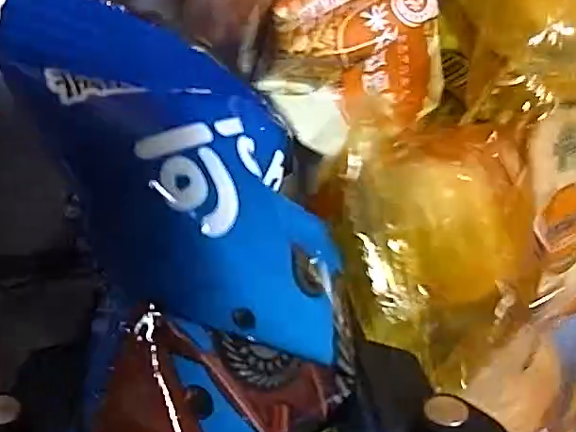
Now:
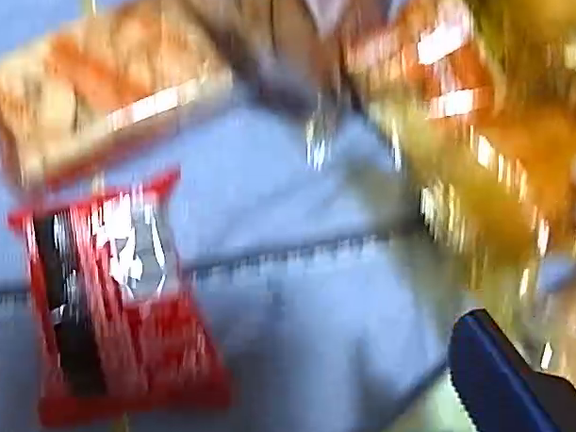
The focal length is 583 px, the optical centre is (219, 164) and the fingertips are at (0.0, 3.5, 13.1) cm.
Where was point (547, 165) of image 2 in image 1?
[503, 211]
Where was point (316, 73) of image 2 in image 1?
[230, 14]
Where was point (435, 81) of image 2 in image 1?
[362, 68]
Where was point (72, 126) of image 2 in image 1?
out of view
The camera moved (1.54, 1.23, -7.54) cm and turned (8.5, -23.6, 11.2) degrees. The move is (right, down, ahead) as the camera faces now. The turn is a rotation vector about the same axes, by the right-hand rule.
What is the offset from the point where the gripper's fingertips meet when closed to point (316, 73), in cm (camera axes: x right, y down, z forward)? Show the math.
Match in image 1: (230, 14)
Lens distortion: small
Corrected for the turn = (230, 14) rotated by (-8.5, 23.6, -11.2) degrees = (457, 71)
Disparity in x = 457 - 316 = 141 px
Pixels from centre = 457 - 219 = 238 px
Depth = (focal length * move right - pixels from centre * move ahead) / disparity = (583 * 1.54 - 238 * (-7.54)) / 141 = (897.82 - (-1794.52)) / 141 = 2692.34 / 141 = 19.1 cm
Right of the camera = (x - centre x) * depth / focal length = (316 - 219) * 19.1 / 583 = 3.2 cm
Down from the camera = (y - centre y) * depth / focal length = (73 - 164) * 19.1 / 583 = -3.0 cm
Offset = (right, down, depth) - fingertips = (3.2, -3.0, 19.1) - (0.0, 3.5, 13.1) = (3.2, -6.5, 6.0) cm
Would closing now pinch that exact spot? no
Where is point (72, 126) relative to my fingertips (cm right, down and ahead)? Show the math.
Match in image 1: out of view, so can't triangulate
Depth: about 19.0 cm
Right of the camera = (x - centre x) * depth / focal length = (72 - 219) * 19.0 / 583 = -4.8 cm
Down from the camera = (y - centre y) * depth / focal length = (126 - 164) * 19.0 / 583 = -1.2 cm
Offset = (right, down, depth) - fingertips = (-4.8, -1.2, 19.0) - (0.0, 3.5, 13.1) = (-4.8, -4.7, 5.9) cm
Would closing now pinch that exact spot? no
